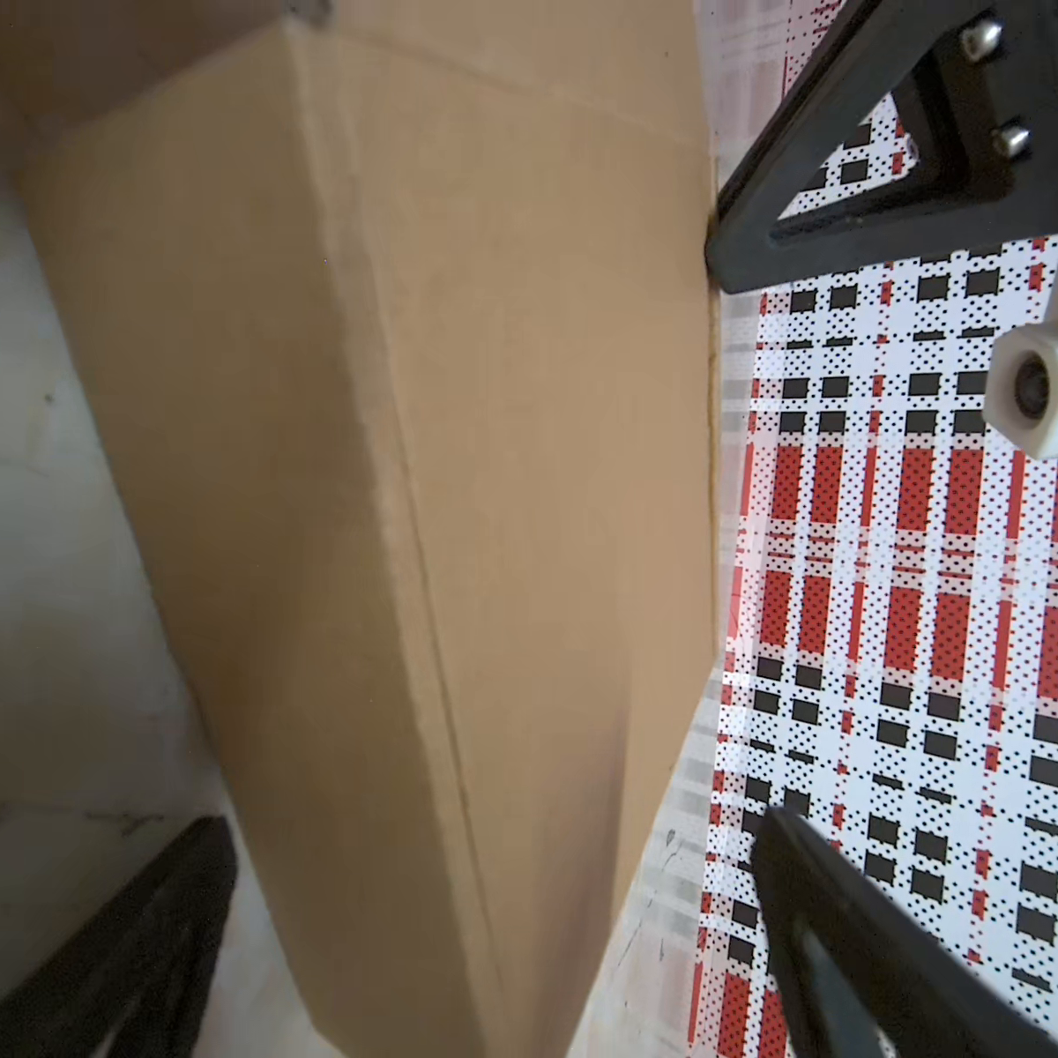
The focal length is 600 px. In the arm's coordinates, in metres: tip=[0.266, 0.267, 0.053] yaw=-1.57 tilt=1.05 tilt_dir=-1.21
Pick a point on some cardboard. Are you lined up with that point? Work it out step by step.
Cardboard: at (372, 240)
Going straight down, the gripper lands at: (289, 772)
Gap right in the picture ≈ -0.029 m, after correcting for the viewing angle (in raw pixels, the point is right of the landing spot)
Gap up in the picture ≈ 0.079 m
Picture right, in the arm's axes = (cos(yaw), sin(yaw)) = (cos(-1.57), sin(-1.57)) = (0.001, -1.000)
Picture up, in the arm's axes = (-sin(yaw), cos(yaw)) = (1.000, 0.001)
Move = gap right × picture right + gap up × picture up = -0.029 × (0.001, -1.000) + 0.079 × (1.000, 0.001) = (0.079, 0.029) m
Goal = tip + move = (0.266, 0.267) + (0.079, 0.029) = (0.345, 0.296) m
Length of the move = √(0.079² + 0.029²) = 0.084 m
Lined up (within 0.02 m)? 0.084 ≥ 0.02, so no
